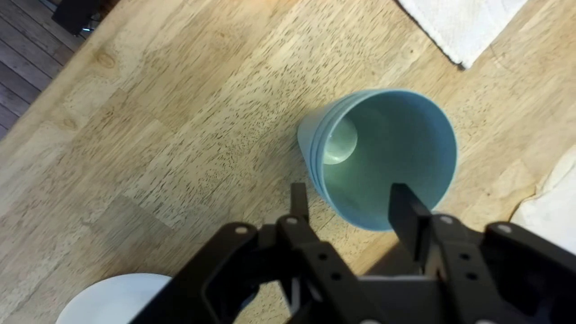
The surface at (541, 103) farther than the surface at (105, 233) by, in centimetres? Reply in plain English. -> The gap is 5.2 cm.
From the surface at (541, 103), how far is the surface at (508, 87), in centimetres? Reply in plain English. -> Roughly 5.3 cm in a straight line.
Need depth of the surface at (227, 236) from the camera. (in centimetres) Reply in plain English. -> It's 11.4 cm away.
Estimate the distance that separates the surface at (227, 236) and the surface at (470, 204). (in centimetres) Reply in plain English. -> Roughly 39.3 cm.
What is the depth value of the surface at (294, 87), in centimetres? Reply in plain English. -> Looks like 33.3 cm.
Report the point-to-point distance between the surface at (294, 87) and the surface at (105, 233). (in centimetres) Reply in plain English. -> Estimated: 24.5 cm.
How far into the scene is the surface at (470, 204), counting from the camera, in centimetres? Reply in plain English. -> 41.7 cm, roughly.
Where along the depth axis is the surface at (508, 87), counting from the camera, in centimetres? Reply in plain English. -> Close to 37.9 cm.
